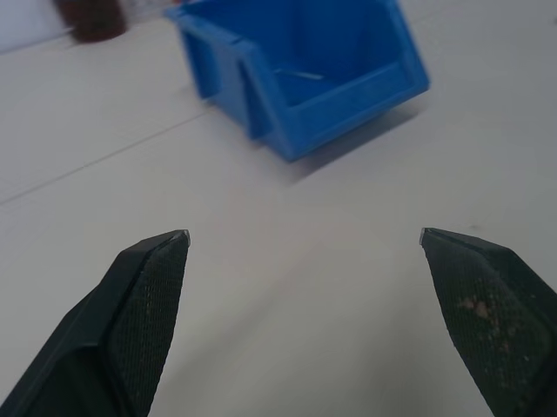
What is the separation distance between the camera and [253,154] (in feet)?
0.822

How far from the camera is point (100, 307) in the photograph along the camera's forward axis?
0.203 ft

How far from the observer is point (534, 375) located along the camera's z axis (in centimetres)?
6.0

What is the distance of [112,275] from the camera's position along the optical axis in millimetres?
69

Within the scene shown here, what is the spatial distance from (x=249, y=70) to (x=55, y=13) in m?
0.461

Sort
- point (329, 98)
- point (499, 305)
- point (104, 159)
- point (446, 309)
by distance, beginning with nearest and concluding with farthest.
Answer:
point (499, 305)
point (446, 309)
point (329, 98)
point (104, 159)

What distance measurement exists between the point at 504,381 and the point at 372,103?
187mm

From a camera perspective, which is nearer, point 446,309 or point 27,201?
point 446,309

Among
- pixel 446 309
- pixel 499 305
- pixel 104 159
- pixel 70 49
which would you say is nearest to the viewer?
pixel 499 305

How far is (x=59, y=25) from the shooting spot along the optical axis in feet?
1.613

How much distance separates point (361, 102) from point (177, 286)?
6.82 inches

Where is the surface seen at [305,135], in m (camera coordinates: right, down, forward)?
(0.016, -0.044, 0.202)

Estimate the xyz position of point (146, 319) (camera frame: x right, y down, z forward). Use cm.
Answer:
(-2.7, 2.3, 7.1)

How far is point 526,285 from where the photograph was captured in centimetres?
6.5

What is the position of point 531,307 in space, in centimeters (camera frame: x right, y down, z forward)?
(4.5, 1.7, 6.1)

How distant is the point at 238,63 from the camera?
20.3cm

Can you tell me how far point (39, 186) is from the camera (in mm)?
255

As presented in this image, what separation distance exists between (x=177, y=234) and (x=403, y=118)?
0.215 m

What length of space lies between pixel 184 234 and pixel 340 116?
0.145 metres

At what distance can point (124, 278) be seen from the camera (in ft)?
0.225

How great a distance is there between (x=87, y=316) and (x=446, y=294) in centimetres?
8.2

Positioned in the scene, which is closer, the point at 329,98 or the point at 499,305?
the point at 499,305

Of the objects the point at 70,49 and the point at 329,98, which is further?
the point at 70,49
